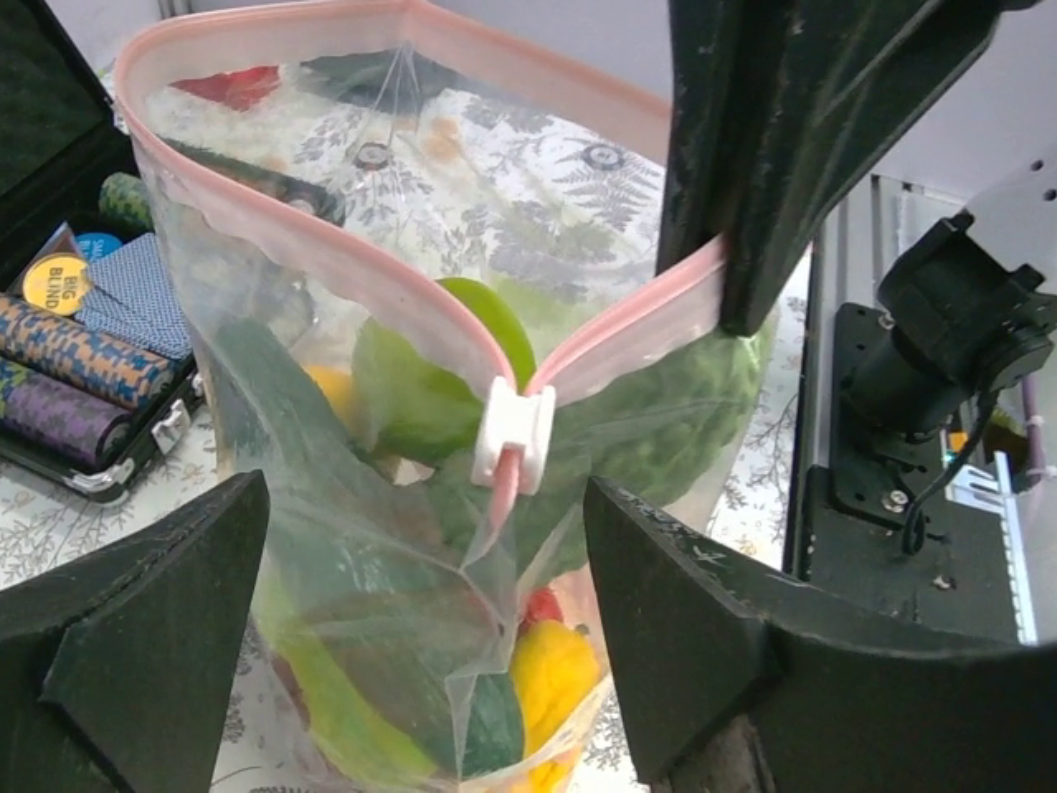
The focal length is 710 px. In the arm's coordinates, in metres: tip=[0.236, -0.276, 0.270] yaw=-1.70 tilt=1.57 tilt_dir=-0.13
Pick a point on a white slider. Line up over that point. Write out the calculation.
White slider: pixel (511, 438)
Where the gripper would land: (403, 776)
Error right in the image ≈ 0.012 m
Error up in the image ≈ -0.018 m (measured parallel to the ground, though from here the point appears above the landing spot)
Image right, in the arm's axes = (cos(yaw), sin(yaw)) = (cos(-1.70), sin(-1.70)) = (-0.129, -0.992)
Image up, in the arm's axes = (-sin(yaw), cos(yaw)) = (0.992, -0.129)
Move = error right × image right + error up × image up = 0.012 × (-0.129, -0.992) + (-0.018) × (0.992, -0.129) = (-0.019, -0.010) m
Goal = tip + move = (0.236, -0.276) + (-0.019, -0.010) = (0.217, -0.286) m
Length of the move = √((-0.019)² + (-0.010)²) = 0.021 m
Lined up to begin with (within 0.02 m)? 0.021 ≥ 0.02, so no
